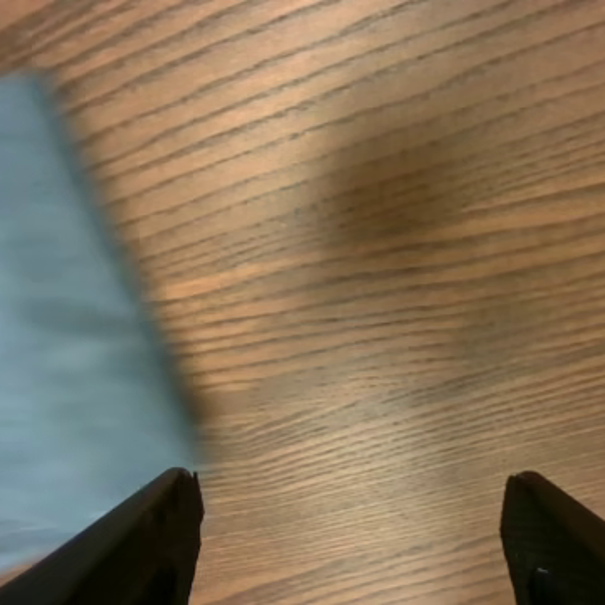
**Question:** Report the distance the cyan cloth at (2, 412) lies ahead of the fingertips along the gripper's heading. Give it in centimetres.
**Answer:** 14

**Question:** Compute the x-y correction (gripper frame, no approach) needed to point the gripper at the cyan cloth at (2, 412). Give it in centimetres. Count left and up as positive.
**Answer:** (17, -8)

